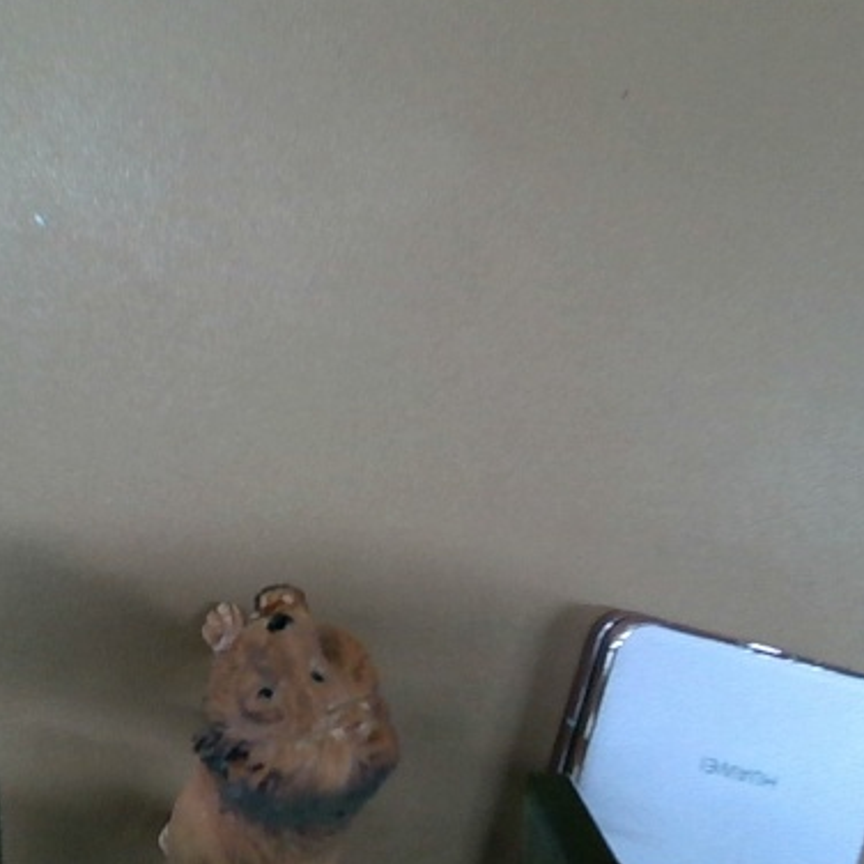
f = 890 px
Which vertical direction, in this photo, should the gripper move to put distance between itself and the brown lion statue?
down
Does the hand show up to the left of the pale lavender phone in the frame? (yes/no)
yes
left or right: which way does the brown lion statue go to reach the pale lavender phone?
right
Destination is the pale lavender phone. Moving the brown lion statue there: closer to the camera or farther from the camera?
farther
